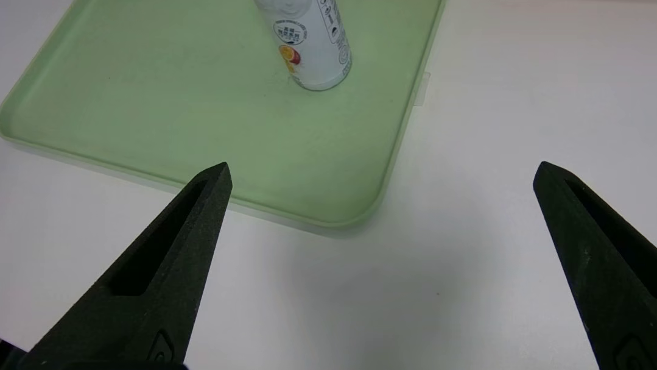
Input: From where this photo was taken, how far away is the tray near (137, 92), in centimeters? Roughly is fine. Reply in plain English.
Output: The tray near (137, 92) appears at a camera distance of 37 cm.
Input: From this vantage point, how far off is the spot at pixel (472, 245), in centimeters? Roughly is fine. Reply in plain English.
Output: The depth of the spot at pixel (472, 245) is 24 cm.
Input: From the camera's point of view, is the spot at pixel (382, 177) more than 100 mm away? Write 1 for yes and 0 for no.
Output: 1
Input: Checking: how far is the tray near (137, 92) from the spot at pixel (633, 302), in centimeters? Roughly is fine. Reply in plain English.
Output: The 3D distance between the tray near (137, 92) and the spot at pixel (633, 302) comes to 39 cm.
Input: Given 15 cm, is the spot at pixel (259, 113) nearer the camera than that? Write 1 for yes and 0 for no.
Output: 0
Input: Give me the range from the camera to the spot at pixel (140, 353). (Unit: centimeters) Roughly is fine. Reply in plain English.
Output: Looking through the camera, the spot at pixel (140, 353) is about 7 cm away.
